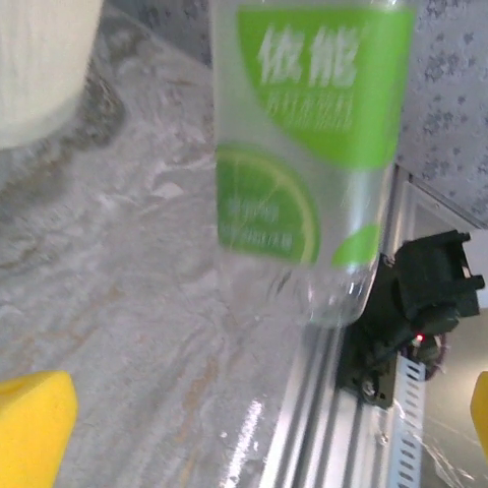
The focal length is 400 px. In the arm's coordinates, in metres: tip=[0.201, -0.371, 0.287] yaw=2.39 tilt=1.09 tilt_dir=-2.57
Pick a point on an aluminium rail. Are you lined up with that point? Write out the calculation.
Aluminium rail: pixel (344, 407)
Going straight down, the gripper lands at: (117, 472)
Offset right in the image ≈ 0.215 m
Offset up in the image ≈ 0.068 m
Image right, in the arm's axes = (cos(yaw), sin(yaw)) = (cos(2.39), sin(2.39)) = (-0.731, 0.683)
Image up, in the arm's axes = (-sin(yaw), cos(yaw)) = (-0.683, -0.731)
Move = offset right * image right + offset up * image up = 0.215 * (-0.731, 0.683) + 0.068 * (-0.683, -0.731) = (-0.204, 0.097) m
Target = tip + move = (0.201, -0.371) + (-0.204, 0.097) = (-0.003, -0.274) m
Distance to move = sqrt((-0.204)^2 + 0.097^2) = 0.226 m
Lined up (within 0.02 m)? 0.226 >= 0.02, so no
